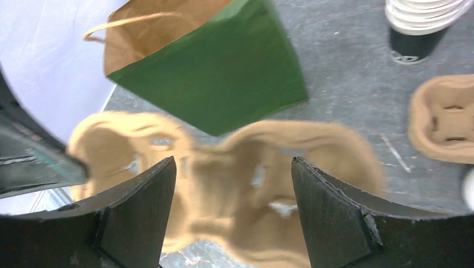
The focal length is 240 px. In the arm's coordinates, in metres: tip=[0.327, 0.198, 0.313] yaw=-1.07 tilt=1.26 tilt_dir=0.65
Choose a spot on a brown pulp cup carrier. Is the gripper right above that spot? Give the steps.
Brown pulp cup carrier: pixel (441, 105)
Where the gripper would land: (239, 164)
Error right in the picture ≈ 0.197 m
Error up in the picture ≈ 0.116 m
Picture right, in the arm's axes = (cos(yaw), sin(yaw)) = (cos(-1.07), sin(-1.07)) = (0.480, -0.877)
Picture up, in the arm's axes = (-sin(yaw), cos(yaw)) = (0.877, 0.480)
Move = error right × picture right + error up × picture up = 0.197 × (0.480, -0.877) + 0.116 × (0.877, 0.480) = (0.196, -0.117) m
New position = tip + move = (0.327, 0.198) + (0.196, -0.117) = (0.523, 0.081) m
Distance to move = √(0.196² + (-0.117)²) = 0.228 m
Lined up (within 0.02 m)? 0.228 ≥ 0.02, so no
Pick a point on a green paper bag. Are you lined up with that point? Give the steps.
Green paper bag: pixel (199, 54)
Where the gripper would land: (239, 164)
Error right in the picture ≈ -0.075 m
Error up in the picture ≈ 0.149 m
Picture right, in the arm's axes = (cos(yaw), sin(yaw)) = (cos(-1.07), sin(-1.07)) = (0.480, -0.877)
Picture up, in the arm's axes = (-sin(yaw), cos(yaw)) = (0.877, 0.480)
Move = error right × picture right + error up × picture up = -0.075 × (0.480, -0.877) + 0.149 × (0.877, 0.480) = (0.095, 0.137) m
New position = tip + move = (0.327, 0.198) + (0.095, 0.137) = (0.422, 0.335) m
Distance to move = √(0.095² + 0.137²) = 0.167 m
Lined up (within 0.02 m)? 0.167 ≥ 0.02, so no
